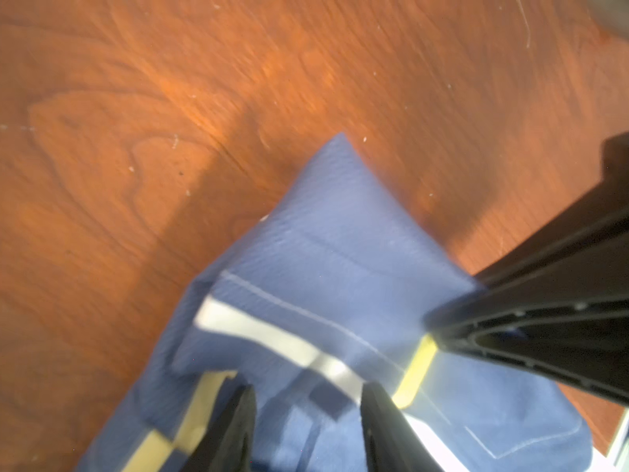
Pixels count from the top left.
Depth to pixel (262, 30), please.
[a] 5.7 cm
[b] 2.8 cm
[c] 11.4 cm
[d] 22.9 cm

c

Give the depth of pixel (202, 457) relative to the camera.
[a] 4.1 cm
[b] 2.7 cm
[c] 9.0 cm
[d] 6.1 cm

d

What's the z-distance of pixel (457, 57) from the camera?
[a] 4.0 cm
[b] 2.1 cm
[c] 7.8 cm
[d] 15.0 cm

d

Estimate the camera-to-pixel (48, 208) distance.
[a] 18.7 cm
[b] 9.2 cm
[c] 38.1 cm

b

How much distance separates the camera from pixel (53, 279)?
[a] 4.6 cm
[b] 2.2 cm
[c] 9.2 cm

c

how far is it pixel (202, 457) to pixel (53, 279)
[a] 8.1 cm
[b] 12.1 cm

a

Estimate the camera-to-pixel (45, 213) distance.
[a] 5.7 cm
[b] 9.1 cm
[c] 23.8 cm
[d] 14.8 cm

b

